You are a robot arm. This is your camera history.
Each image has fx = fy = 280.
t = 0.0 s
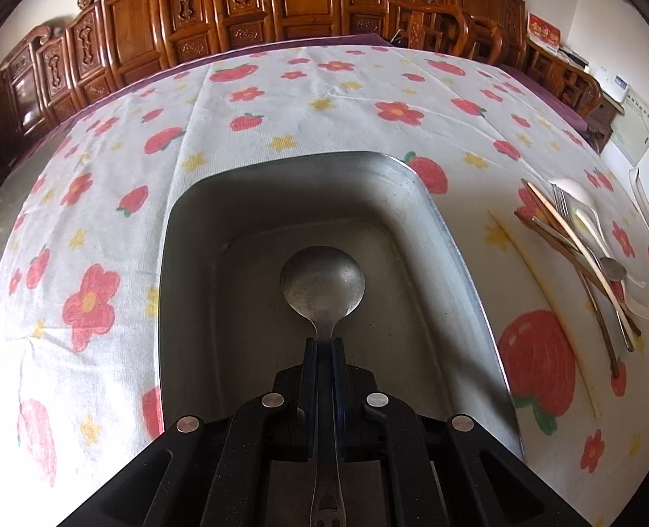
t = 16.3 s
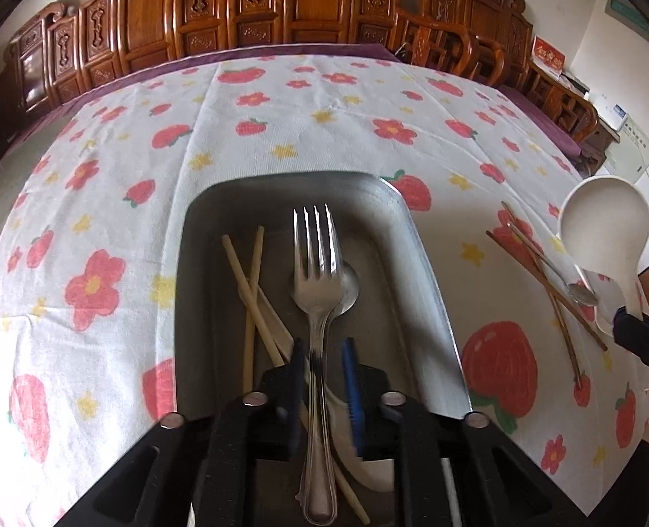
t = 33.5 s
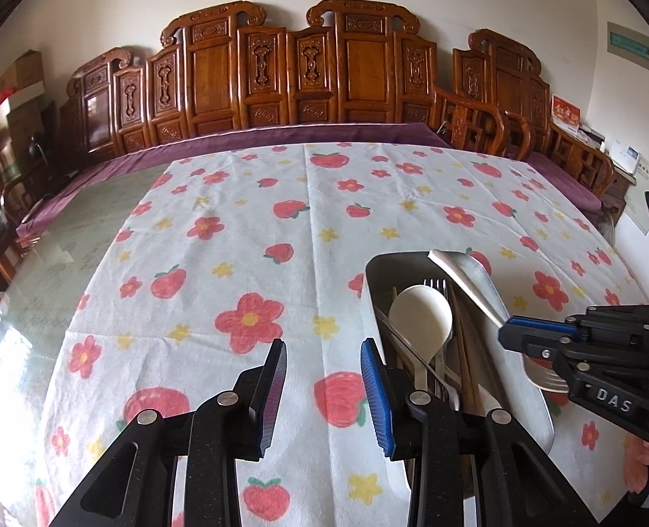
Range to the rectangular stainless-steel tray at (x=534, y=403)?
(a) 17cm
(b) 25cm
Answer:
a
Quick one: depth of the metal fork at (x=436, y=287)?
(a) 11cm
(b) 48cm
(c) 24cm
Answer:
c
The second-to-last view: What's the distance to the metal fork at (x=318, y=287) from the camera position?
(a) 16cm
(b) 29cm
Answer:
a
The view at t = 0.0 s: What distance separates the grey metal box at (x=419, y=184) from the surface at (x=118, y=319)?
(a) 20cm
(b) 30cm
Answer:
a
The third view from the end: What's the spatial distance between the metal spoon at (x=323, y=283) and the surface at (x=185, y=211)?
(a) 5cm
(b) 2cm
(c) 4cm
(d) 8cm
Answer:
d
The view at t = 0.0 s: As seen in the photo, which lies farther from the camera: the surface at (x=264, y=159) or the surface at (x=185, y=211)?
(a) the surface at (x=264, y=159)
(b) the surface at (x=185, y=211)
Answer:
a
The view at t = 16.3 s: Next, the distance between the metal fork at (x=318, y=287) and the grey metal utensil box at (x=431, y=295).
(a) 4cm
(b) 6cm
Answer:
b
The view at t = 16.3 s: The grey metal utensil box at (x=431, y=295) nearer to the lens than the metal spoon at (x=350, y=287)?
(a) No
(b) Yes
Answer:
b
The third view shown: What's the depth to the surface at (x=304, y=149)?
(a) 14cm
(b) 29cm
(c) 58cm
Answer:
c
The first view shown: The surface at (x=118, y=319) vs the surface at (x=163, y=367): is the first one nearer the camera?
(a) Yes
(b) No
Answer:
b
